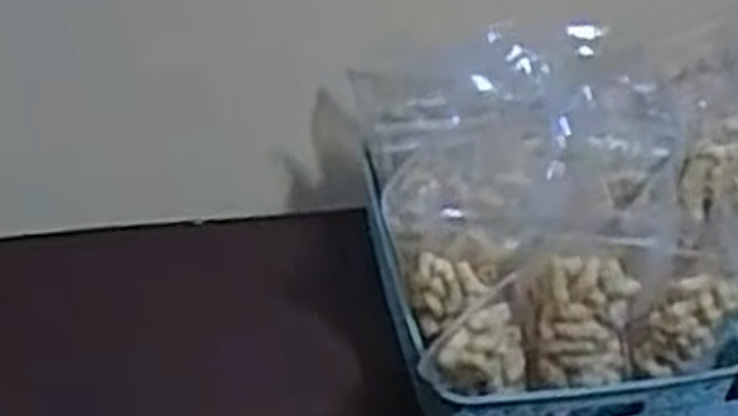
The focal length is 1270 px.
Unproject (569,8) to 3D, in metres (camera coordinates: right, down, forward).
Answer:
(0.155, -0.154, 1.004)

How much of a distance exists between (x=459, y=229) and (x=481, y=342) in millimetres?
88

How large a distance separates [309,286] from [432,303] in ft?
0.668

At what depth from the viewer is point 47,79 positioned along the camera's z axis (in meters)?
0.896

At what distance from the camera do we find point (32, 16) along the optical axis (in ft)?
2.627

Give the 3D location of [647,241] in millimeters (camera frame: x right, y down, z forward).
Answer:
(177, 22, 820)

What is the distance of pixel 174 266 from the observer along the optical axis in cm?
107.4

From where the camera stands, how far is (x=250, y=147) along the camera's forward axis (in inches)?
46.16

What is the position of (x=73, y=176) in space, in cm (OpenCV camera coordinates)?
(-24.1, -2.5, 103.0)

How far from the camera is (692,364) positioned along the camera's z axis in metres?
0.855

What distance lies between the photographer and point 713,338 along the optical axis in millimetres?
845

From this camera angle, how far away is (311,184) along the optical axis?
120.2 centimetres

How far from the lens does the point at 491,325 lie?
0.828m

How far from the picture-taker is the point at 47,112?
94.4cm

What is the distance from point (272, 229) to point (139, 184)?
0.119 m

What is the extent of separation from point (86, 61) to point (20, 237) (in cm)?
25.5
